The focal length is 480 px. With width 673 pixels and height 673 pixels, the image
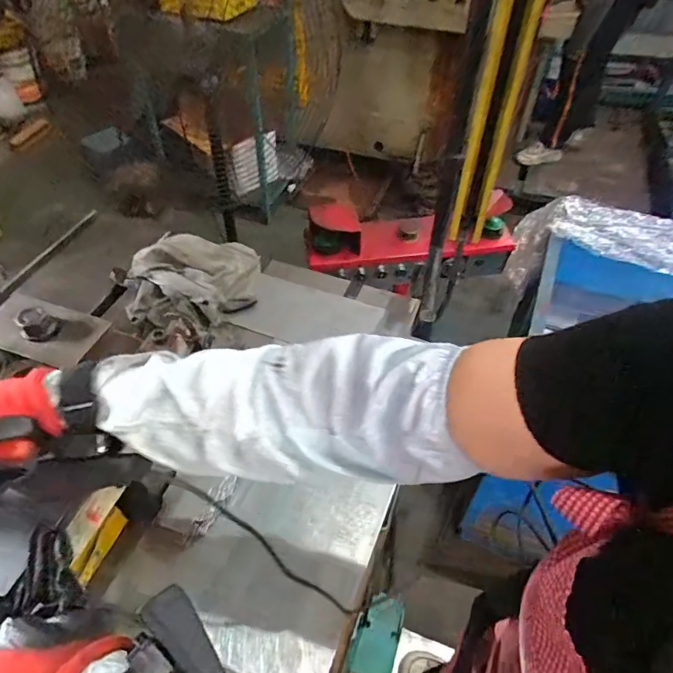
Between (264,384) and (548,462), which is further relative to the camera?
(264,384)

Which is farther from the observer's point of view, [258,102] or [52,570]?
[258,102]

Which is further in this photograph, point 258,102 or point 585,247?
point 258,102

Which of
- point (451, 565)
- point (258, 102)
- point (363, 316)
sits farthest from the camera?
point (258, 102)

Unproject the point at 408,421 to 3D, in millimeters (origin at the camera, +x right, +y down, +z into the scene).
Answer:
(43, 51, 287)

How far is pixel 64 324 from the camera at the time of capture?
59.7cm

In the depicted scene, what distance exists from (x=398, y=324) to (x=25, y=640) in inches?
24.63

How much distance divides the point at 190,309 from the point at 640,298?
1.546 metres

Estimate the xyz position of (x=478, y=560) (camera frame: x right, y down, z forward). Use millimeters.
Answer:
(393, 620, 1339)

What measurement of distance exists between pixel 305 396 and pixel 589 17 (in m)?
2.784

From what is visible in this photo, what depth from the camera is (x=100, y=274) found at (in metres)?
0.960

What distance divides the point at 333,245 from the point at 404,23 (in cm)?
172.3

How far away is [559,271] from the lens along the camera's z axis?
5.209 feet

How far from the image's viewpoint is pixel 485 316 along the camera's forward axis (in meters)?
1.887

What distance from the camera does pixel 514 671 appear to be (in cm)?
44.1

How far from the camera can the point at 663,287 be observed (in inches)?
63.59

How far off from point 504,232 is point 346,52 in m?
1.747

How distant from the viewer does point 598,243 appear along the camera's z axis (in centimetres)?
150.5

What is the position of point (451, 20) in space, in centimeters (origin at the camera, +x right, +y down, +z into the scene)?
(53.6, -147.5, 225.9)

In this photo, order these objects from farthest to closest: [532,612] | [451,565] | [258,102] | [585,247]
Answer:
[258,102] → [585,247] → [451,565] → [532,612]

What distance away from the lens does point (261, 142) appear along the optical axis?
2.292m

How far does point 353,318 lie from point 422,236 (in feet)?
1.908

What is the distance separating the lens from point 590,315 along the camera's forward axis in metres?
1.643
